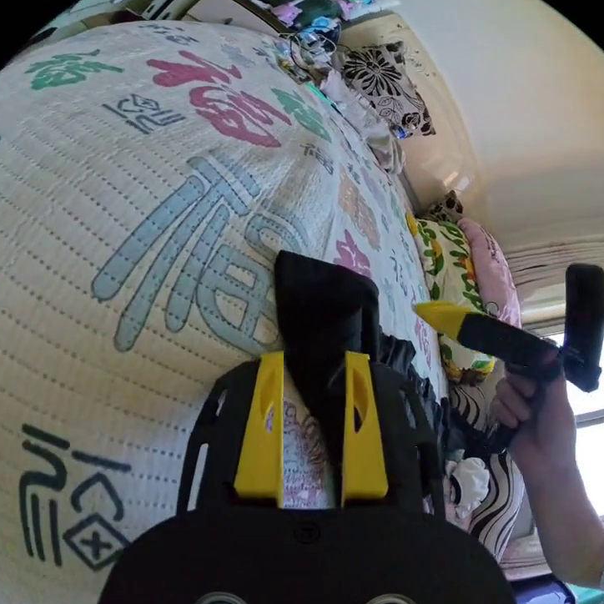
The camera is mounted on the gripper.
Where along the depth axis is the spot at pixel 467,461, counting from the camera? ~58.5 cm
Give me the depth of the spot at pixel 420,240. ~104.9 cm
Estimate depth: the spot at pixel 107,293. ~9.5 cm
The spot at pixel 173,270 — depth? ~13.0 cm
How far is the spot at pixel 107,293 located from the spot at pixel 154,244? ~4.1 cm
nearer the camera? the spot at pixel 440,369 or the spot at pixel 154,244 the spot at pixel 154,244
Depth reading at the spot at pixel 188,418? ~11.0 cm
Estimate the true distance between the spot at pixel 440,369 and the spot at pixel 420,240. ~61.2 cm
